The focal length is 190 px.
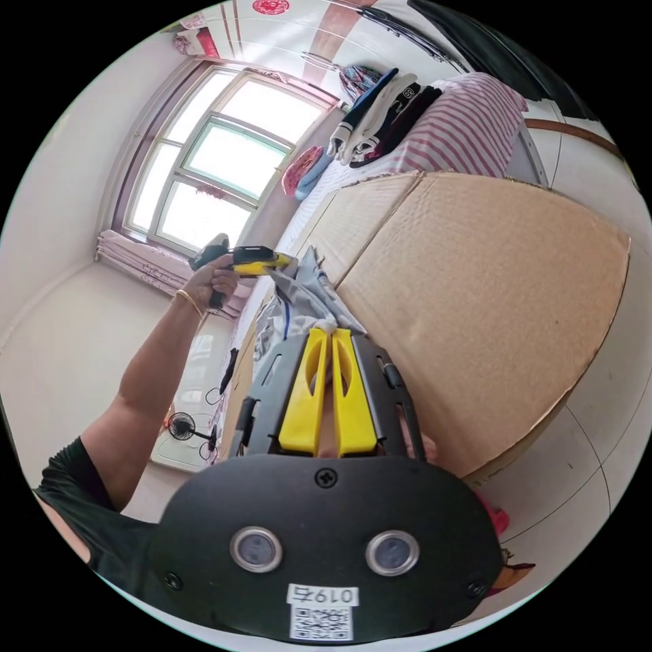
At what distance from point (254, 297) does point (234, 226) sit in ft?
5.38

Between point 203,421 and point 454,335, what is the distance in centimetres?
220.1

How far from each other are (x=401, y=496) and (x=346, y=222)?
51.2 centimetres

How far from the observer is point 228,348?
2601 mm

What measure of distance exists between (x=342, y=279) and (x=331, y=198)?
70.0 cm

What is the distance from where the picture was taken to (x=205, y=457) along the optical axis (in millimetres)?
1295

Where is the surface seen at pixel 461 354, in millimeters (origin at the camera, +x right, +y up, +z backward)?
(108, -22, -128)

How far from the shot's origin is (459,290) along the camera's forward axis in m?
0.15

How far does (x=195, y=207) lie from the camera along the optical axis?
2490 millimetres

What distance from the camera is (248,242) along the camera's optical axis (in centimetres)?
272.0

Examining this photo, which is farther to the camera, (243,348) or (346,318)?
(243,348)

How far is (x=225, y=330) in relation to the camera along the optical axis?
288.1 centimetres

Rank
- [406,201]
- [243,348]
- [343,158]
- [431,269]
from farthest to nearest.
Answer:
[243,348] → [343,158] → [406,201] → [431,269]

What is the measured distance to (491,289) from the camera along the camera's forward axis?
120 millimetres

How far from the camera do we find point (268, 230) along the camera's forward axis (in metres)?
2.75

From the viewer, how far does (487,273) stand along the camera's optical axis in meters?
0.13

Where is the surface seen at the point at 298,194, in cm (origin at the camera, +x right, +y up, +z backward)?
(-35.4, 167.9, -211.1)

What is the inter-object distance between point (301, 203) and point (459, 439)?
9.275 feet

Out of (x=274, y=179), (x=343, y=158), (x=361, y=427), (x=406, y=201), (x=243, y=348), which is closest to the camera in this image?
(x=361, y=427)

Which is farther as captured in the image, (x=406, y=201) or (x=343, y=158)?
(x=343, y=158)

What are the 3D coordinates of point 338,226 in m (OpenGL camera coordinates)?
(0.034, 0.272, -0.485)

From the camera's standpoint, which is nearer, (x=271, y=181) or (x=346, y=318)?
(x=346, y=318)

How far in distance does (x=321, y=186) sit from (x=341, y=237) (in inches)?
63.36
